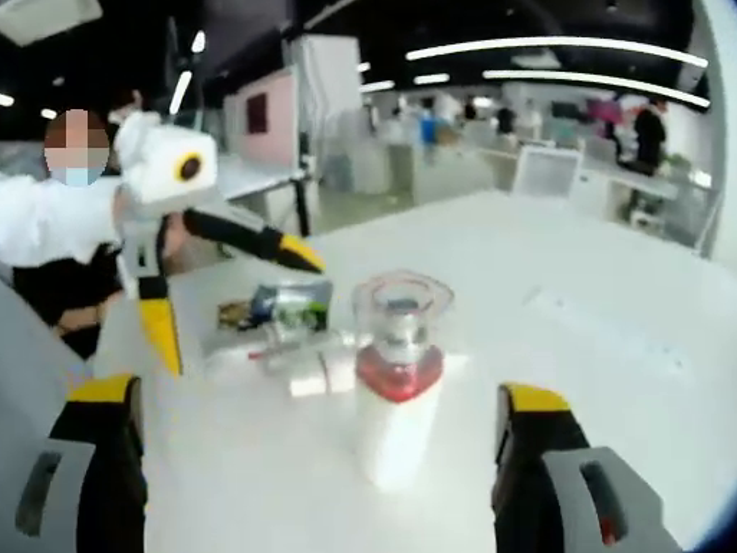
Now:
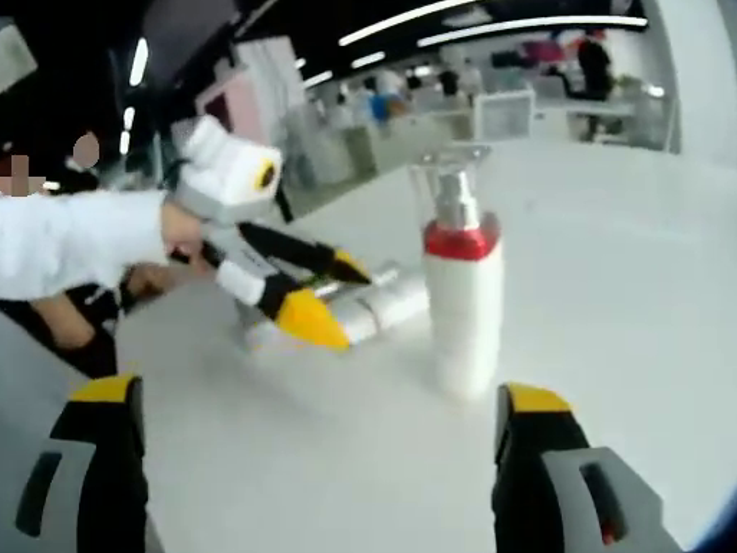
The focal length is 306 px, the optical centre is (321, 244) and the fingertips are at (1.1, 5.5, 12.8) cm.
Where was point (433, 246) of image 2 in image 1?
[361, 372]
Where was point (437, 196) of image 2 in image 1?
[378, 322]
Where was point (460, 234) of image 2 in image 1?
[390, 372]
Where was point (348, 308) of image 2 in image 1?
[303, 360]
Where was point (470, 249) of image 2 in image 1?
[396, 390]
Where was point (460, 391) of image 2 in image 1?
[377, 482]
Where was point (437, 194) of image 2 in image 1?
[378, 320]
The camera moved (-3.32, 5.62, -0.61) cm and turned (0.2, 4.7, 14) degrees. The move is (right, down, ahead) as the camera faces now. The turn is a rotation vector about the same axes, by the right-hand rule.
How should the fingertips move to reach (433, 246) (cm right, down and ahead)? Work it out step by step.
In image 1: (361, 372)
Lens distortion: small
With the camera's turn undone = (361, 372) rotated by (-0.2, -4.7, -14) degrees = (365, 361)
Shift in y = 361 - 246 = 115 px
Pixels from centre = 361 - 244 = 117 px
Depth = (focal length * move down - pixels from centre * move ahead) / shift = (306 * 5.62 - 117 * (-0.61)) / 115 = (1719.72 - (-71.37)) / 115 = 1791.09 / 115 = 15.6 cm
Right of the camera: about 6.0 cm
Down from the camera: about 0.1 cm
From the fingertips = (right, down, depth) - fingertips = (6.0, 0.1, 15.6) - (1.1, 5.5, 12.8) = (4.9, -5.4, 2.8) cm
Between the fingers? no
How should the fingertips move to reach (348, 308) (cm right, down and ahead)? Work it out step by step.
In image 1: (303, 360)
Lens distortion: too large to triangulate
Depth: about 28.2 cm
Right of the camera: about 2.6 cm
Down from the camera: about 6.0 cm
From the fingertips = (right, down, depth) - fingertips = (2.6, 6.0, 28.2) - (1.1, 5.5, 12.8) = (1.5, 0.5, 15.4) cm
Between the fingers? no
